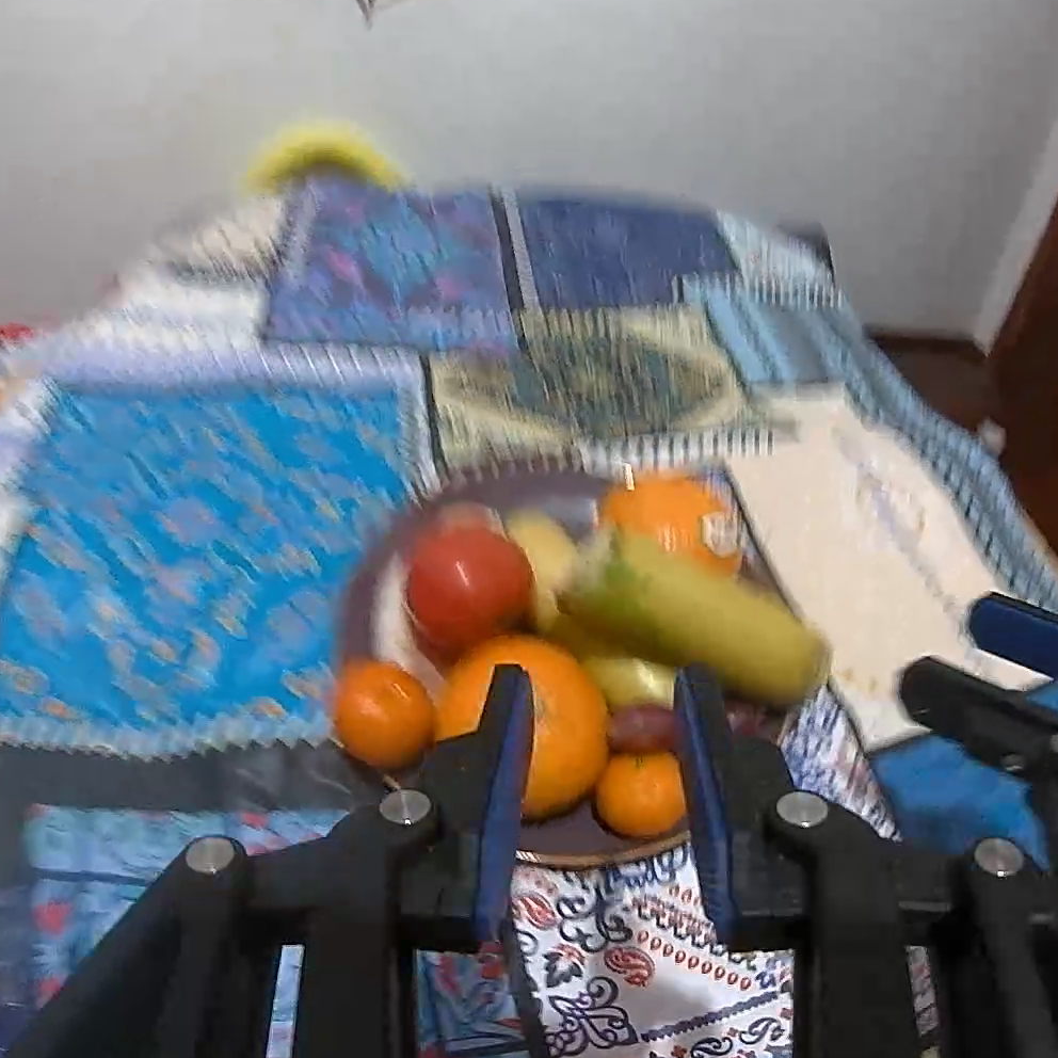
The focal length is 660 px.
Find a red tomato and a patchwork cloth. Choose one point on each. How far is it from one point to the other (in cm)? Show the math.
Red tomato: at (473, 583), depth ~ 22.3 cm
Patchwork cloth: at (69, 607), depth ~ 21.9 cm
Gap in the image plane ~ 19.7 cm
Depth gap = 22.3 - 21.9 = 0.4 cm
Total distance = sqrt(gap in the image plane**2 + depth gap**2) = sqrt(19.7**2 + 0.4**2) = 19.7 cm
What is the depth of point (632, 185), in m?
1.326
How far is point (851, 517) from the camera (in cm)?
38.0
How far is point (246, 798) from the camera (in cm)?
20.1
